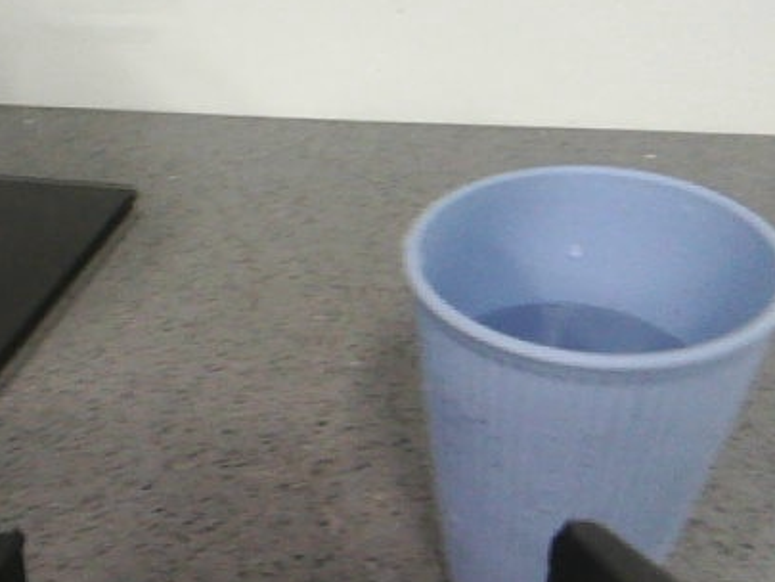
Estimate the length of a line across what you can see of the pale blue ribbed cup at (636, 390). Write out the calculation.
Physical size ~ 7.0 cm
Edge pixels: (429, 418), (753, 375)
Apparent size = sqrt((753 - 429)**2 + (418 - 375)**2) = 327 px
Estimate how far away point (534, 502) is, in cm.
20.7
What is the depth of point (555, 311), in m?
0.260
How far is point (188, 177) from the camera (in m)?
0.492
